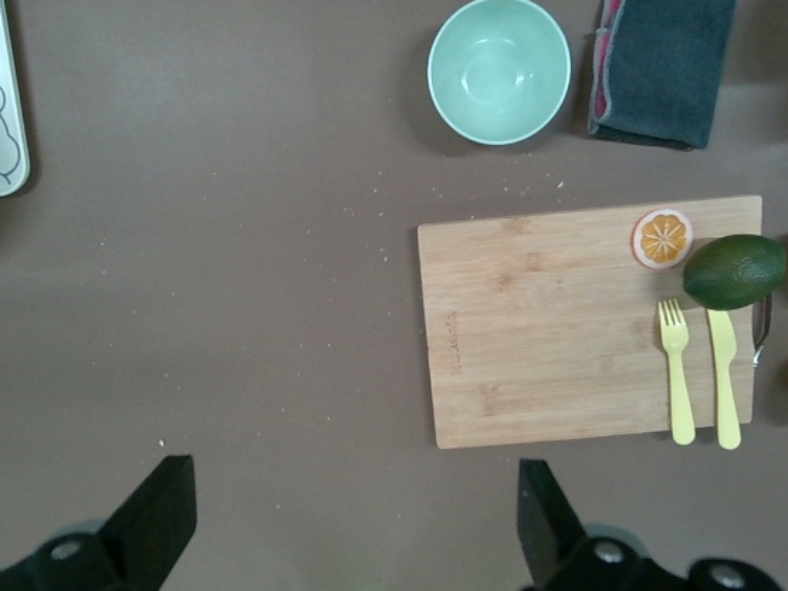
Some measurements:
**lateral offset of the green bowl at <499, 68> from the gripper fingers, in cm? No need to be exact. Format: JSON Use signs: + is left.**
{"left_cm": -11}

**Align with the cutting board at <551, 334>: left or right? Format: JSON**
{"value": "right"}

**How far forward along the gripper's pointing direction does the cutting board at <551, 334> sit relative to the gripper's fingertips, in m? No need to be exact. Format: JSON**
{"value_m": 0.38}

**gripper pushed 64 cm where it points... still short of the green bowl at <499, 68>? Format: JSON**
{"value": false}

